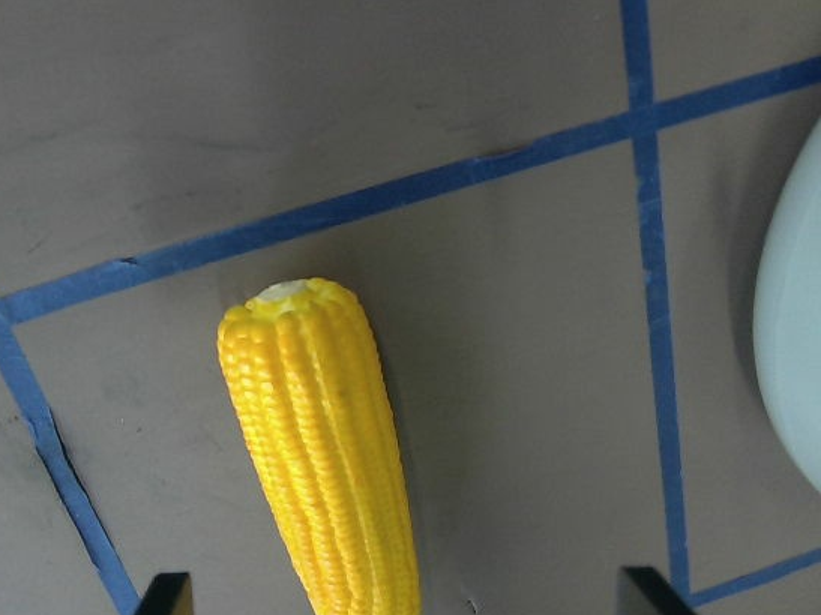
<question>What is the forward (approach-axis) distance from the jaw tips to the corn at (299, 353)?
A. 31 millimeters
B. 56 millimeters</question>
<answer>B</answer>
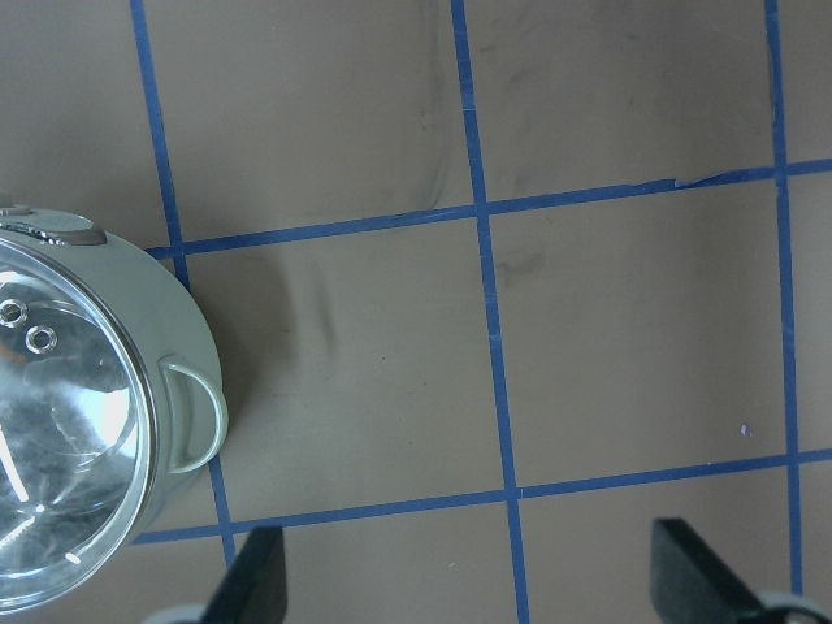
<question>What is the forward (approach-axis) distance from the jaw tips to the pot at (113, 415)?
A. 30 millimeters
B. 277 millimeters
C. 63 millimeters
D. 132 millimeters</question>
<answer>B</answer>
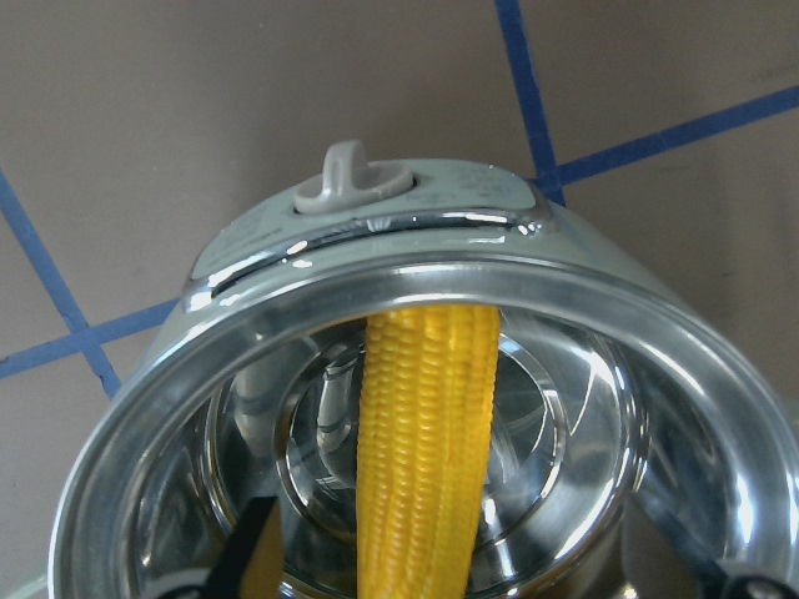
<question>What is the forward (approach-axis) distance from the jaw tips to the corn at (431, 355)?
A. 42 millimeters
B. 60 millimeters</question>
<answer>A</answer>
